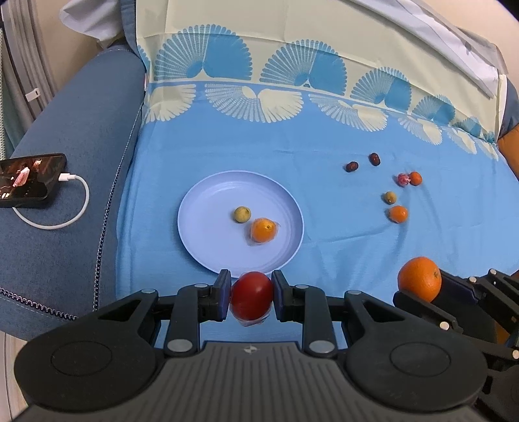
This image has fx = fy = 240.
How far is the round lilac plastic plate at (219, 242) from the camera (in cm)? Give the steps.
Real span: about 19.9 cm
Edges: (178, 229), (302, 217)
Span in pixels = sqrt((302 - 178)^2 + (229 - 217)^2) = 125 px
Depth = focal length * real span / span in pixels = 240 * 19.9 / 125 = 38.2 cm
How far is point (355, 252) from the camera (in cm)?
38.8
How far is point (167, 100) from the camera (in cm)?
56.3
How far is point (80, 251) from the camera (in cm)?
24.1
